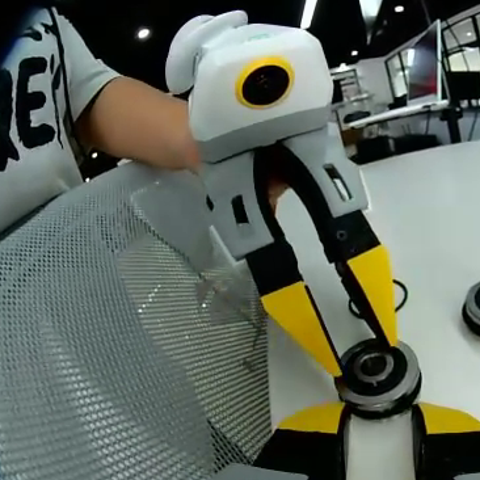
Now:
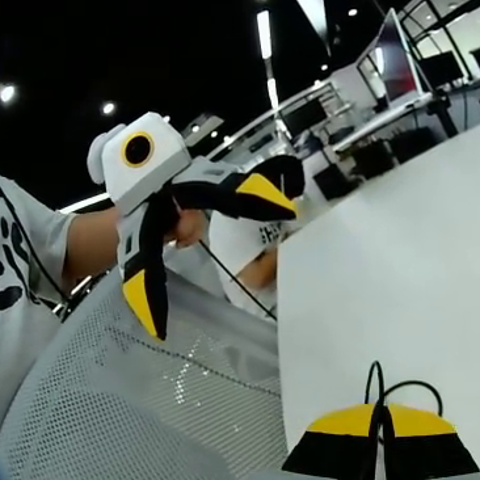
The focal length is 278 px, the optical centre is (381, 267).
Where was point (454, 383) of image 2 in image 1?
[418, 286]
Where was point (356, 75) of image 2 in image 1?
[381, 69]
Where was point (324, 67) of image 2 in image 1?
[354, 53]
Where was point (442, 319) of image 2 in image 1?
[416, 250]
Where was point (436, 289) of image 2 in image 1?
[415, 234]
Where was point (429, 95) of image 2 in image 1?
[446, 102]
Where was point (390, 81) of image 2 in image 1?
[412, 85]
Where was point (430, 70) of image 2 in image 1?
[454, 83]
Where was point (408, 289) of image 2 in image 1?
[393, 231]
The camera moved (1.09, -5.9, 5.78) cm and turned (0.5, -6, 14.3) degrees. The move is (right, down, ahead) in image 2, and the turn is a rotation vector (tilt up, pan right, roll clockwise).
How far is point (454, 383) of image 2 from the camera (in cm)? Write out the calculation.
Match in image 1: (418, 286)
Lens distortion: too large to triangulate
Estimated depth ≈ 14.3 cm
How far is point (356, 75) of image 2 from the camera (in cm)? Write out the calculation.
Match in image 1: (381, 69)
Lens distortion: too large to triangulate
Estimated depth ≈ 392.7 cm
